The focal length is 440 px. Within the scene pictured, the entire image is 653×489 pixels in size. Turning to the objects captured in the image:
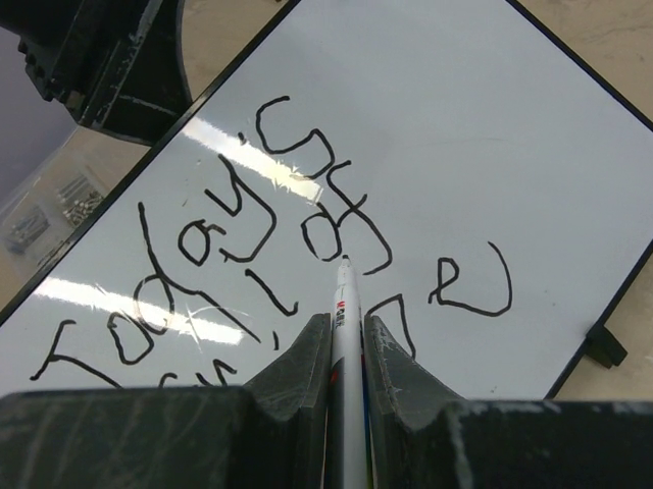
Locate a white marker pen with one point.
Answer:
(344, 295)

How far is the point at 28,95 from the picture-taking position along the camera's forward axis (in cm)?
66.5

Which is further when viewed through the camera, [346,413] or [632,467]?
[346,413]

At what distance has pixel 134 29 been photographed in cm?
23.2

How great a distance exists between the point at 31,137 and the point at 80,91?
0.548m

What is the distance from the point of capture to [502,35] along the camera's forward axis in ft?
1.004

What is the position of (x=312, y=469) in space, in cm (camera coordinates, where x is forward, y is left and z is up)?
(7.4, 0.2, -3.8)

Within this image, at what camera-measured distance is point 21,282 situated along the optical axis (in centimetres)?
55.4

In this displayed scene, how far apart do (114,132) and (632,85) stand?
0.428 m

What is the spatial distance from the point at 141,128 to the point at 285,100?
9.4 cm

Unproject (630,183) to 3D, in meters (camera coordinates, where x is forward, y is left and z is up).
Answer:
(0.294, -0.212, 0.042)

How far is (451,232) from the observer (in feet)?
0.986

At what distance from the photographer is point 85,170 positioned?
0.604m

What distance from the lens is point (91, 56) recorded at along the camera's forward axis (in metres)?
0.234

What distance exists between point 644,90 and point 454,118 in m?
0.220

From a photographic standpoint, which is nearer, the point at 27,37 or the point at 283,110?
the point at 27,37

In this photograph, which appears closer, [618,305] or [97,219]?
[97,219]

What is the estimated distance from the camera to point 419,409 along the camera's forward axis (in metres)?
0.074
